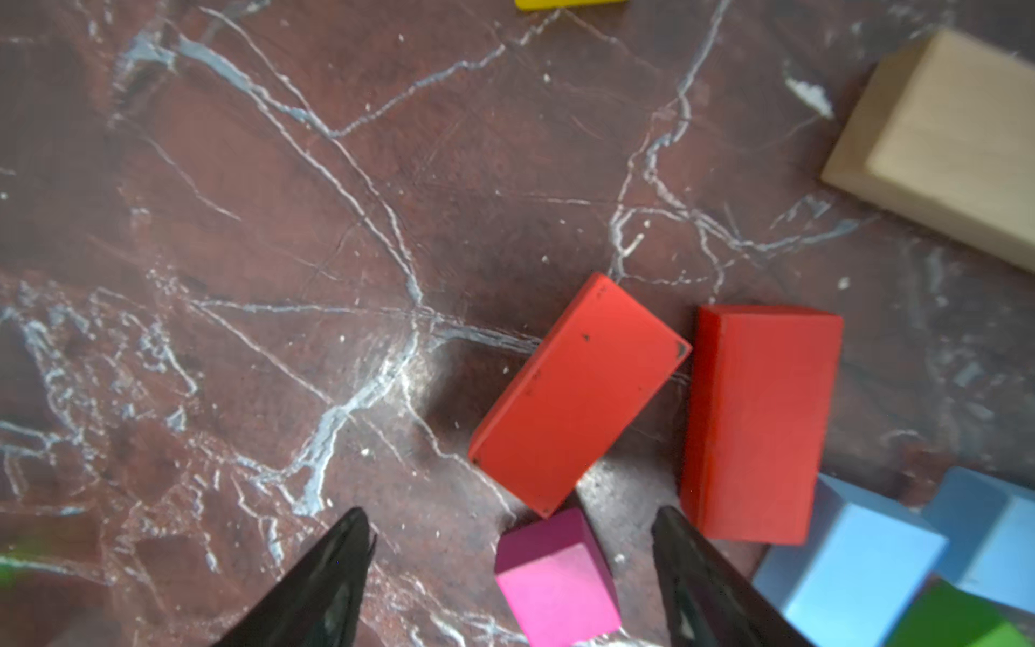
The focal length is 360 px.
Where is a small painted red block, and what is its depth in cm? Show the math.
Position in the image: (609, 353)
Edges: (502, 485), (645, 309)
Apparent span = √((645 - 502)² + (485 - 309)²) = 227 px
Real span ≈ 5.8 cm
Depth = focal length · real span / apparent span = 360 · 5.8 / 227 = 9.2 cm
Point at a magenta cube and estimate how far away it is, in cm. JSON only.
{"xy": [555, 580], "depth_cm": 10.8}
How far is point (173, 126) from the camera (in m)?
0.105
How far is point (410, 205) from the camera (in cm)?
10.4
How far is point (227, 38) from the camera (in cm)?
9.9
